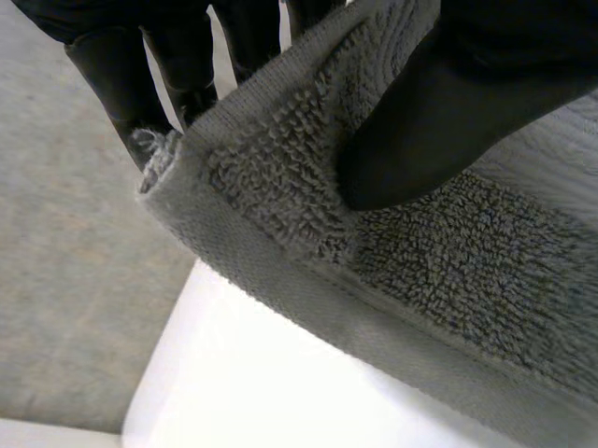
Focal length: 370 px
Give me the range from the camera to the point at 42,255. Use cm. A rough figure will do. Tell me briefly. Somewhere near 53 cm.
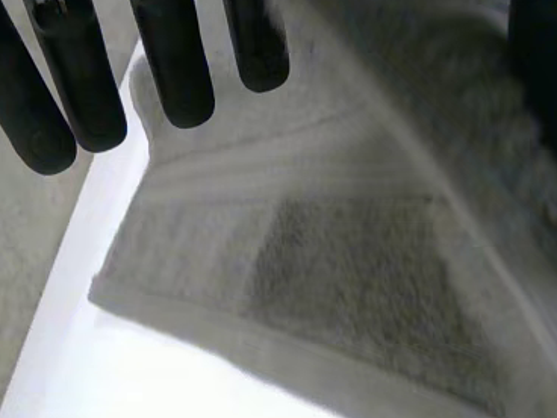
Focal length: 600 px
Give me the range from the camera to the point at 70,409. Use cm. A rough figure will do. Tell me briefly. Somewhere near 41 cm.
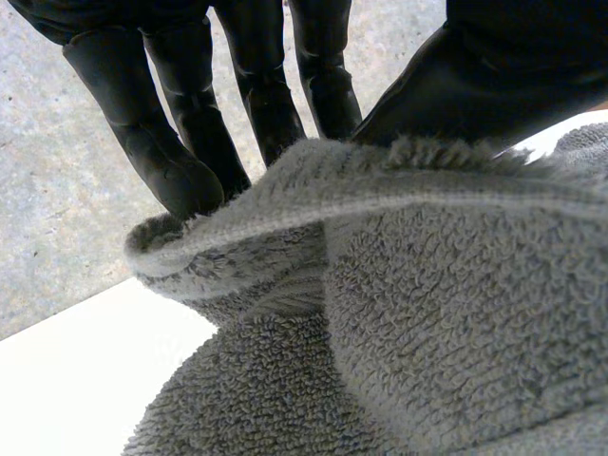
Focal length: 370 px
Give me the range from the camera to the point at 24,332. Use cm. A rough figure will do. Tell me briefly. Somewhere near 55 cm.
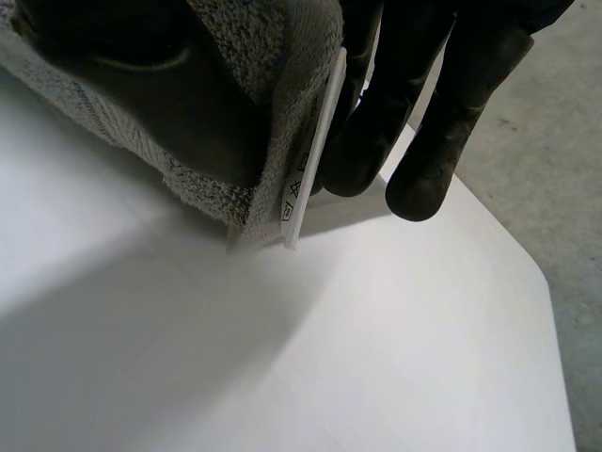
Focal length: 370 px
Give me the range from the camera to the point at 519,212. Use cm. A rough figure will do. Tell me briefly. Somewhere near 60 cm.
